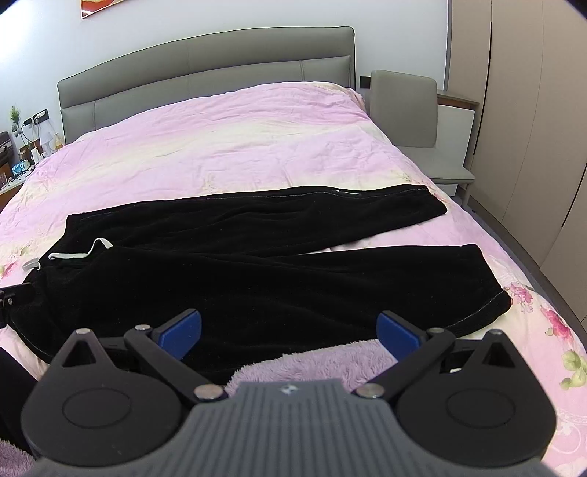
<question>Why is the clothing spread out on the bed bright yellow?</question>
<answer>The clothing spread out on the bed isn't yellow; it is black.</answer>
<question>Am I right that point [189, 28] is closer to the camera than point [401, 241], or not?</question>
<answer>no</answer>
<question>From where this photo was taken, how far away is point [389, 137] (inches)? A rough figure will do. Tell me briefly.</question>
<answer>52 inches, roughly.</answer>
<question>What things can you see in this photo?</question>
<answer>I can see a bed with a headboard and a patterned cover, black clothing laid out on it, a chair, cupboard doors, and the gripper's jaws.</answer>
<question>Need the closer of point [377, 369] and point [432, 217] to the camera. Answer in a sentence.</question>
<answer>Point [377, 369] is in front.</answer>
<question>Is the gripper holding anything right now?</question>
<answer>No, the gripper's jaws are open and nothing is held between them.</answer>
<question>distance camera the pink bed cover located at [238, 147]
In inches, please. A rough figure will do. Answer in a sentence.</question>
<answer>That's 33 inches.</answer>
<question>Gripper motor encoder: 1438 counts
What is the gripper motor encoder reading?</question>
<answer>The gripper motor encoder reads 1438 counts.</answer>
